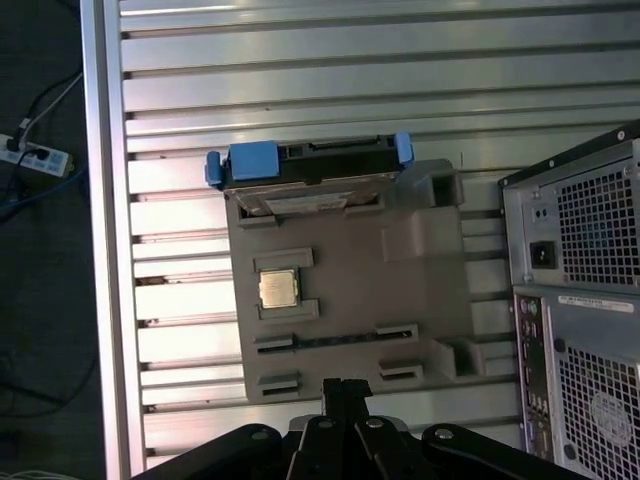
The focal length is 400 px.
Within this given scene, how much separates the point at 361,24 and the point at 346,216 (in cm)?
19.2

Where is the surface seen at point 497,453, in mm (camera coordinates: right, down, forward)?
(45, 52, 99)

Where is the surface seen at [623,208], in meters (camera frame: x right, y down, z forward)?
(0.194, -0.024, 0.250)

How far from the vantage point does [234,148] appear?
0.718ft

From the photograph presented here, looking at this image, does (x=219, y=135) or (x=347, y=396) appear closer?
(x=347, y=396)

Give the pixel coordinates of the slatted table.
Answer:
(301,60)

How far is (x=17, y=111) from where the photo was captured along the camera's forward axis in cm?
120.9

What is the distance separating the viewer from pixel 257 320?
14.22 inches

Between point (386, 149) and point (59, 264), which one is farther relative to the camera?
point (59, 264)

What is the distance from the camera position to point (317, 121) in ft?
1.257

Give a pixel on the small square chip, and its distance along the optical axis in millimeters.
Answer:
(278, 288), 355 millimeters

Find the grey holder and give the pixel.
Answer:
(420, 290)

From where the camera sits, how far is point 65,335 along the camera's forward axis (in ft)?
3.893

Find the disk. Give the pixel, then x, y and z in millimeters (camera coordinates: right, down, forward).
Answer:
[311, 165], at (-4, -45, 224)

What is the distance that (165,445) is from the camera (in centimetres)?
36.8

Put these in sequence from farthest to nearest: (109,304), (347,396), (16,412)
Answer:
1. (16,412)
2. (109,304)
3. (347,396)

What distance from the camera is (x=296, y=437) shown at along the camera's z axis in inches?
4.47

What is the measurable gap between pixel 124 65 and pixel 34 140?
1.080m

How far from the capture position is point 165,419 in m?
0.369

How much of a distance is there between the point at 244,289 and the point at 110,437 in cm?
18.7

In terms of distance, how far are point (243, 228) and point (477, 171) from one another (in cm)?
23.2

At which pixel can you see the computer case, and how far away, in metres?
[580,301], 0.277 metres
